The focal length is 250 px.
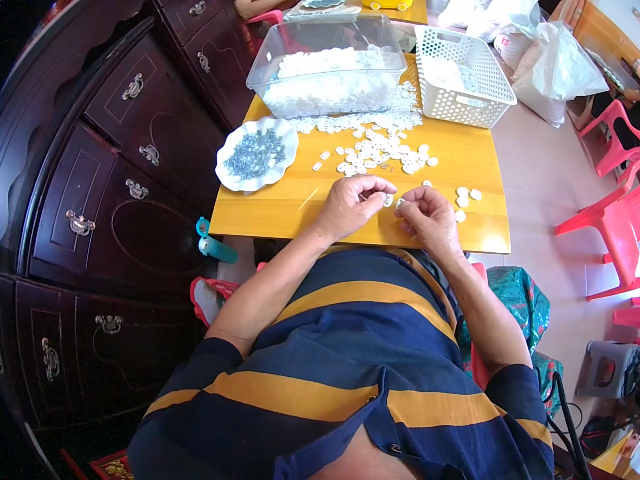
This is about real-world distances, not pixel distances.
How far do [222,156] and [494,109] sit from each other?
0.59 metres

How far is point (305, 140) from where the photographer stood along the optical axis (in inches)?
19.55

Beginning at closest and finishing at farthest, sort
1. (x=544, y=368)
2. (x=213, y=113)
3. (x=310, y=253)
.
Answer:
(x=310, y=253) < (x=544, y=368) < (x=213, y=113)

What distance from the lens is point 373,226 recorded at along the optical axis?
16.60 inches

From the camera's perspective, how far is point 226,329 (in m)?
0.33

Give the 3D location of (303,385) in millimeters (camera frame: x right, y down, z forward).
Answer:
(-18, 129, 194)

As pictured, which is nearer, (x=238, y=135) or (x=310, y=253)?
(x=310, y=253)

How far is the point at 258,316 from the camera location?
0.35 meters

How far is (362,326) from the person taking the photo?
10.64 inches

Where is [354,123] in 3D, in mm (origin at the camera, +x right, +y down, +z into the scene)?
(67, -249, 481)

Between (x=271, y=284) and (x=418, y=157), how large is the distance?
0.35 m

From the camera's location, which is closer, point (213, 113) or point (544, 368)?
point (544, 368)

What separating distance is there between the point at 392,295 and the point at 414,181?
0.23m

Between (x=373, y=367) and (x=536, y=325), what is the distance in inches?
25.20

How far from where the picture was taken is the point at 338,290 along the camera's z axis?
325mm

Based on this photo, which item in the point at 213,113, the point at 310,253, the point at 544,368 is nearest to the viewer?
the point at 310,253

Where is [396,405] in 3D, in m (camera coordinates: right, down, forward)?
(0.063, 0.147, 0.175)

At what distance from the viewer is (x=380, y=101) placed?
438 mm

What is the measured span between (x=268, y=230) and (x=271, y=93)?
29.4 centimetres

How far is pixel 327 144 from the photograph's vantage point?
1.580 feet

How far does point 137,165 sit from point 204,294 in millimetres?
498

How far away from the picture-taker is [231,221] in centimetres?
46.9
